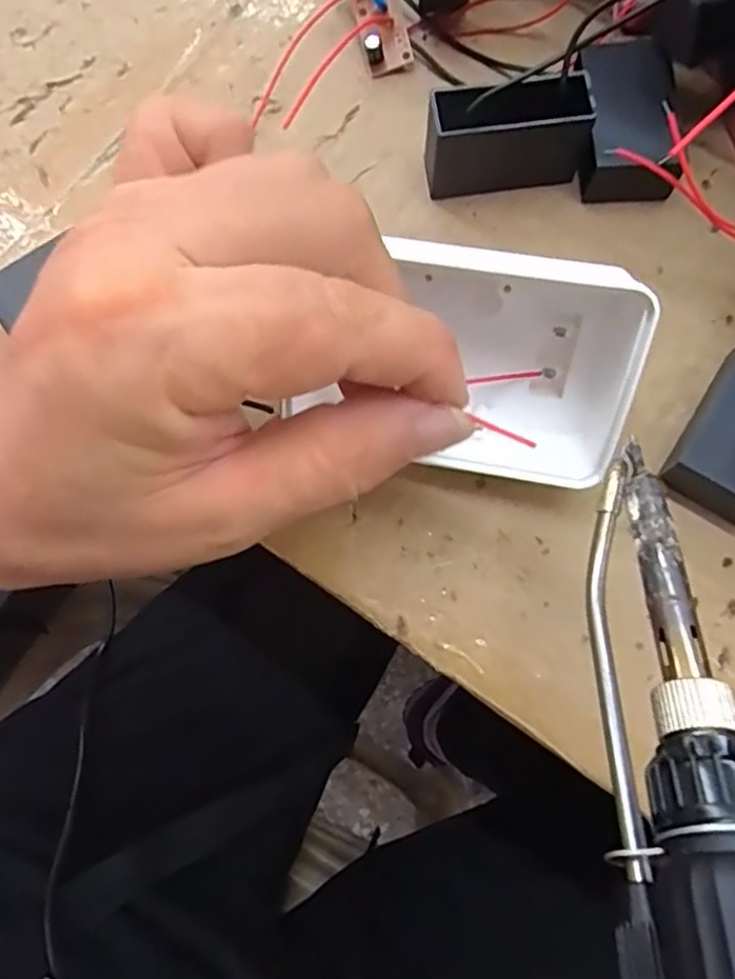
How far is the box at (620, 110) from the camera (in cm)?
21.7
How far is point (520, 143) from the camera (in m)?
0.201
